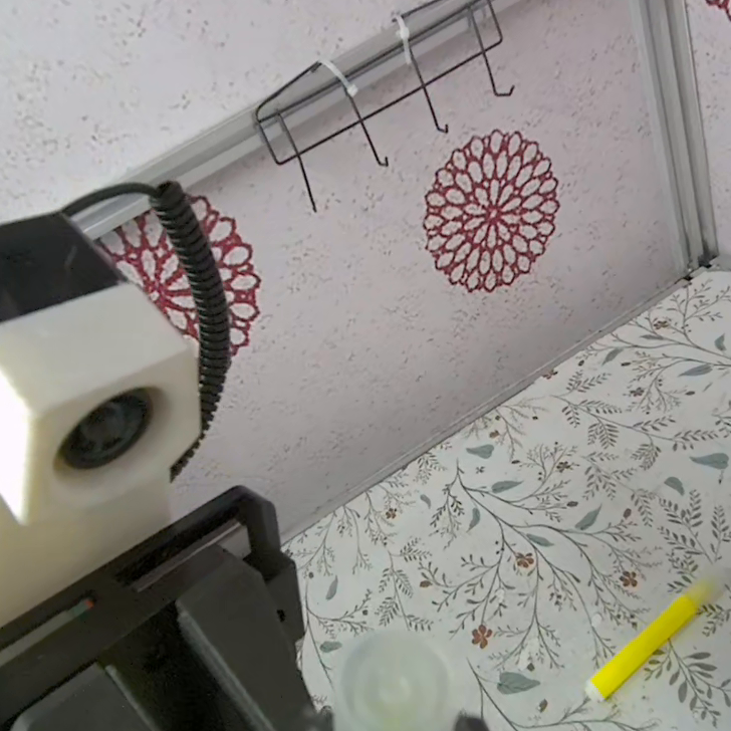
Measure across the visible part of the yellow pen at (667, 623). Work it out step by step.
Actual span ≈ 14.0 cm
Opposite edges: (590, 697), (725, 570)
Apparent span = √((725 - 590)² + (697 - 570)²) = 185 px
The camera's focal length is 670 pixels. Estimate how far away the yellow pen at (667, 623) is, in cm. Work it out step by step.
Depth = focal length · actual span / apparent span = 670 · 14.0 / 185 = 50.7 cm
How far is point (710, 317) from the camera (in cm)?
73.4
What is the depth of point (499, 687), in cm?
51.3
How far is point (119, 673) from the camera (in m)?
0.152
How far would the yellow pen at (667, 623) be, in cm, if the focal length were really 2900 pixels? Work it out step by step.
Depth = focal length · actual span / apparent span = 2900 · 14.0 / 185 = 219.5 cm
